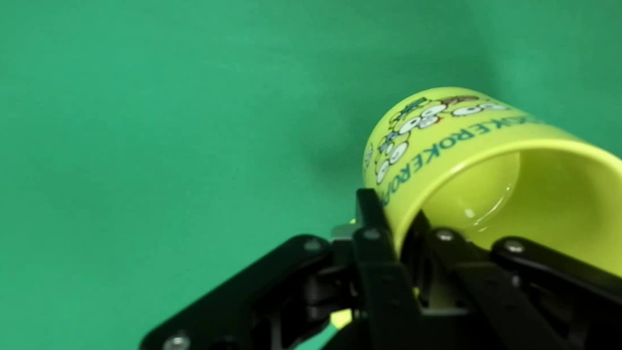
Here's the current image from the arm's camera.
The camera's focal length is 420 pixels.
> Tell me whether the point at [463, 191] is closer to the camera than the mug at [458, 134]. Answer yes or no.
No
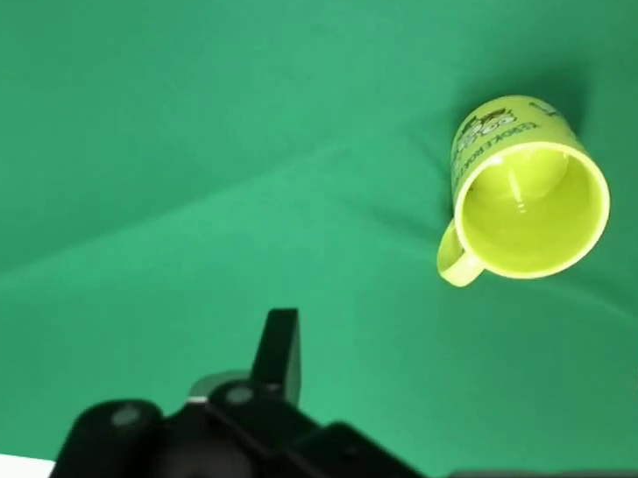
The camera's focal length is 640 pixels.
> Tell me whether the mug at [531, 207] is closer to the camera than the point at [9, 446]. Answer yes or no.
Yes
